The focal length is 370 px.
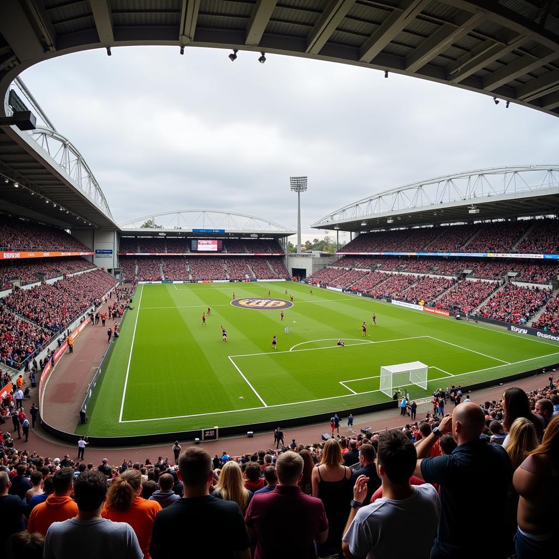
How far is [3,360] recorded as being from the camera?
66.8ft

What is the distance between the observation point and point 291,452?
3344mm

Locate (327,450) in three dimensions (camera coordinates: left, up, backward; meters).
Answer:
(-0.57, -2.05, -4.39)

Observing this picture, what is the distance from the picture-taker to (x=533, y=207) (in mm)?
44469

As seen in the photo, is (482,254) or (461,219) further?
(461,219)

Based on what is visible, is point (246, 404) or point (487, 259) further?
point (487, 259)

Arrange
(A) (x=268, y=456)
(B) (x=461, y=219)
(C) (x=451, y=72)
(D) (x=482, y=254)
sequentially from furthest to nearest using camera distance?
(B) (x=461, y=219), (D) (x=482, y=254), (A) (x=268, y=456), (C) (x=451, y=72)

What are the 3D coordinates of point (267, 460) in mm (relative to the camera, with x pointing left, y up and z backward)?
(310, -4561, -9250)

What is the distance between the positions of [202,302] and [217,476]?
45827 mm

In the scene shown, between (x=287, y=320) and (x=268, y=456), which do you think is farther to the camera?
(x=287, y=320)

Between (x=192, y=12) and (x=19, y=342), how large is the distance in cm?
2455

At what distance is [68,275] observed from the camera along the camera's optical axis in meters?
47.6

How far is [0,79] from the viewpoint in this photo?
9141 millimetres

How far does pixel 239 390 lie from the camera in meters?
21.7

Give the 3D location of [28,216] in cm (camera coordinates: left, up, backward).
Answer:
(3251, 810, -4756)

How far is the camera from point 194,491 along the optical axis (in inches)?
107

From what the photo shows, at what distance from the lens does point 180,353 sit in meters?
28.5

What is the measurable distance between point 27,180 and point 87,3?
26458mm

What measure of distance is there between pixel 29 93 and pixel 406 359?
89.6ft

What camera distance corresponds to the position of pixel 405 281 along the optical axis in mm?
58688

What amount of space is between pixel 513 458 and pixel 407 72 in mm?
7271

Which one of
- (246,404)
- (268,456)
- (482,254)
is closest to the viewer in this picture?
(268,456)

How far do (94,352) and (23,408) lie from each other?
10.3 metres
